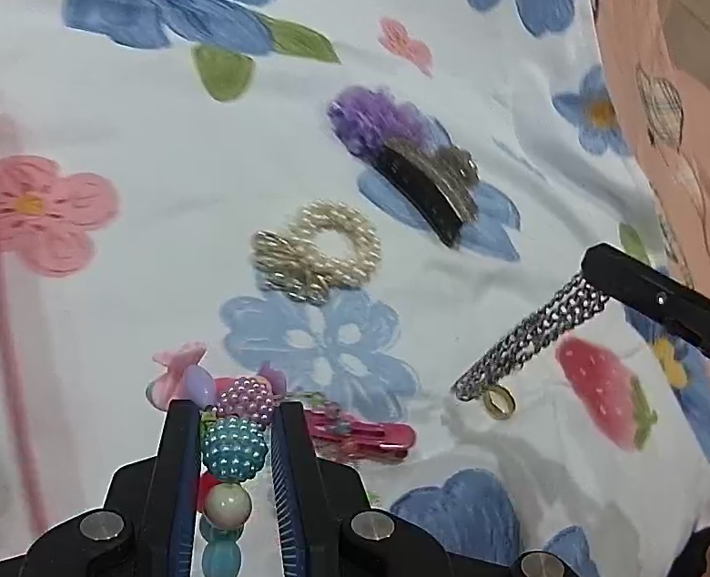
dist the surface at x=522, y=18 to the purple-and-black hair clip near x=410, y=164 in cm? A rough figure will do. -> around 41 cm
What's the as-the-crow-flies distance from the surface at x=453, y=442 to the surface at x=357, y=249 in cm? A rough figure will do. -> around 13 cm
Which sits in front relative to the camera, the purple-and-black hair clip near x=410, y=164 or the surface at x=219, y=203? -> the surface at x=219, y=203
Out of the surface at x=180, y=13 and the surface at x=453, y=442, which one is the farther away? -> the surface at x=180, y=13
